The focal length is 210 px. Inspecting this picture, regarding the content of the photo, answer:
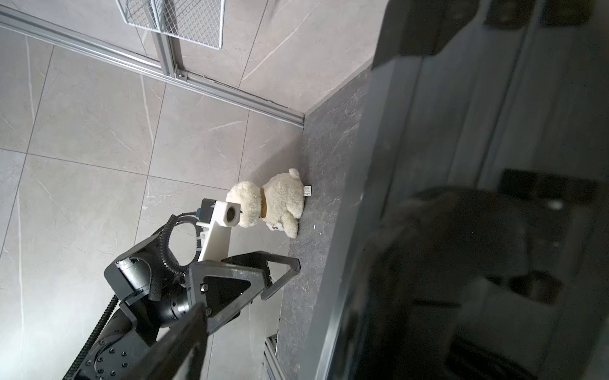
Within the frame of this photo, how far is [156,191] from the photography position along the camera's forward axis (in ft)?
1.984

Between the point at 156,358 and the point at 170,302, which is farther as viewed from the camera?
the point at 170,302

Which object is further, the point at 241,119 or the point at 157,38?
the point at 241,119

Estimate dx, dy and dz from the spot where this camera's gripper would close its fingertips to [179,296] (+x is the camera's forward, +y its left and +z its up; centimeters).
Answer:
(17.5, 14.6, -7.5)

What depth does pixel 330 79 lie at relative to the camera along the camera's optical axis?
0.556 m

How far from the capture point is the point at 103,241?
1.815 feet

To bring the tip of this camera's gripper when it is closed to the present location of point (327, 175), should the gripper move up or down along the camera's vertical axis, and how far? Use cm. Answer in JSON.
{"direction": "up", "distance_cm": 8.5}

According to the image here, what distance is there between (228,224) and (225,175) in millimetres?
432

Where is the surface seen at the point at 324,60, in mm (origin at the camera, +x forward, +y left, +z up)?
(494, -71, 282)

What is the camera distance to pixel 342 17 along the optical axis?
1.270ft

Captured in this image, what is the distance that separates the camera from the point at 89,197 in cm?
54.5

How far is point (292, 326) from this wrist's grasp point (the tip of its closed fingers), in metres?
0.549

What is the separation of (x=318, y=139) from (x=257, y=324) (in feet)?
1.958

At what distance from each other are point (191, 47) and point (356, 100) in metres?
0.420

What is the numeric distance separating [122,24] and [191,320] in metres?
0.655

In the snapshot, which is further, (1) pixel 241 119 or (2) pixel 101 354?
(1) pixel 241 119

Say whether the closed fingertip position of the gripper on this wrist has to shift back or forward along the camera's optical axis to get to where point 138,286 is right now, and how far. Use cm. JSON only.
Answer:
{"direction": "forward", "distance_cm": 16.2}

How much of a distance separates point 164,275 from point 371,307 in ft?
0.947

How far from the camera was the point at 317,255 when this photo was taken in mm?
507

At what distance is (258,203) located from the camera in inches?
22.80

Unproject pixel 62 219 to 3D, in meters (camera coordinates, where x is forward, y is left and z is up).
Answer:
(0.522, 0.568, -0.066)

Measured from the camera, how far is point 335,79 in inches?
21.72

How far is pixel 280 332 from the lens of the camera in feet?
2.046

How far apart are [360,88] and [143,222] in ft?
2.099

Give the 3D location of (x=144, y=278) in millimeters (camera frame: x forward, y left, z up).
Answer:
(261, 183, -101)

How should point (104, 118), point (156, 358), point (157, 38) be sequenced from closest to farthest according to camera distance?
point (156, 358) < point (157, 38) < point (104, 118)

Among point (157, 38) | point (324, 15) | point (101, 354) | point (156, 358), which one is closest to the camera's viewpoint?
point (156, 358)
